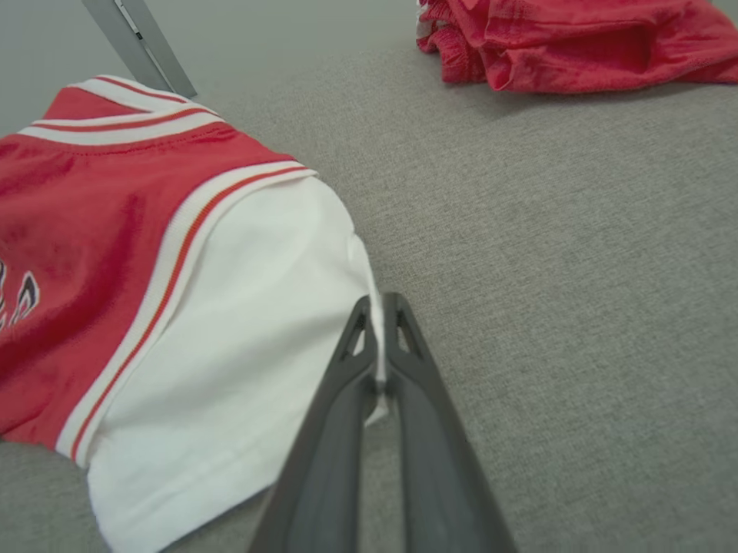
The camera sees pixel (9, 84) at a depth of 55.6 cm.
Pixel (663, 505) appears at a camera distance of 10.4 cm.
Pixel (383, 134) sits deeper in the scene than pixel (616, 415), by 11.0 cm.
